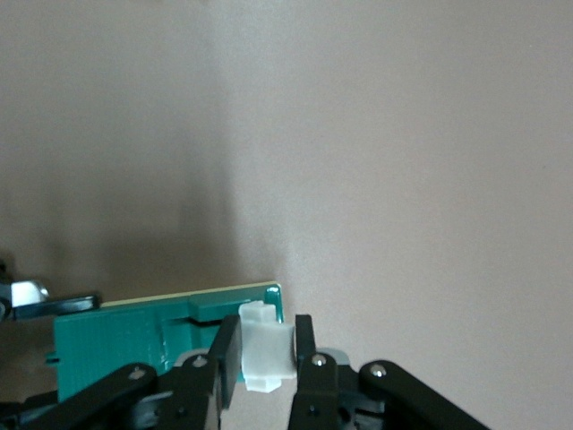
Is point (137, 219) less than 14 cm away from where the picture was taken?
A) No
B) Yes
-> A
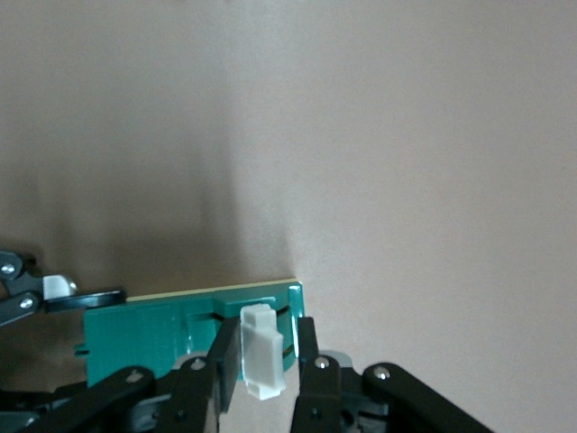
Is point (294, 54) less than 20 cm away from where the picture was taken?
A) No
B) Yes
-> A
